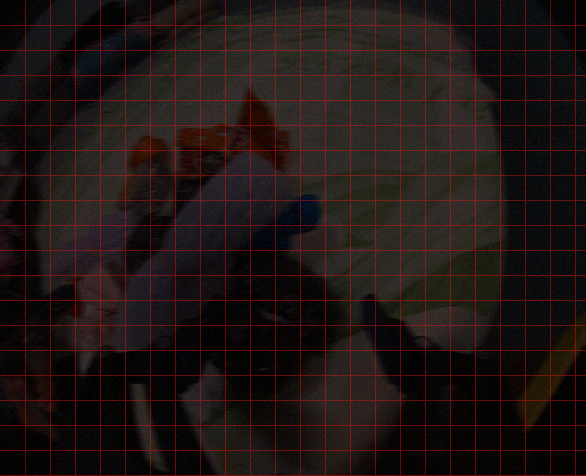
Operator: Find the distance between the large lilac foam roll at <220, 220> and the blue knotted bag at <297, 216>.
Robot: Between the large lilac foam roll at <220, 220> and the blue knotted bag at <297, 216>, the distance is 4.3 cm.
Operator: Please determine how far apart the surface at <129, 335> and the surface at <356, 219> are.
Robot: The actual distance between the surface at <129, 335> and the surface at <356, 219> is close to 16.9 cm.
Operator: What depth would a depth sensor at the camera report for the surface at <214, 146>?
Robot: The distance between the camera and the surface at <214, 146> comes out to 17.1 cm.
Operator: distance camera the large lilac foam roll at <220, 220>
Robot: The estimated depth of the large lilac foam roll at <220, 220> from the camera is 10.2 cm.
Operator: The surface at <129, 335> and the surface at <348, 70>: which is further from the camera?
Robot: Out of the surface at <129, 335> and the surface at <348, 70>, the one further from the camera is the surface at <348, 70>.
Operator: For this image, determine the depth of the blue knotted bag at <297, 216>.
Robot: The blue knotted bag at <297, 216> lies at roughly 12.4 cm from the camera.
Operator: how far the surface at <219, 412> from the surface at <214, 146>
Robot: The surface at <214, 146> lies at a distance from the surface at <219, 412> of about 20.8 cm.
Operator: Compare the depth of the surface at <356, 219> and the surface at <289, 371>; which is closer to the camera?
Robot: In the comparison between the surface at <356, 219> and the surface at <289, 371>, the closer to the camera is the surface at <289, 371>.
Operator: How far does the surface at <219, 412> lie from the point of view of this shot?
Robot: The surface at <219, 412> has a depth from the camera of 11.7 cm.
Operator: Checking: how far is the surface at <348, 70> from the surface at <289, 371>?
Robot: The estimated distance from the surface at <289, 371> to the surface at <348, 70> is 34.5 cm.
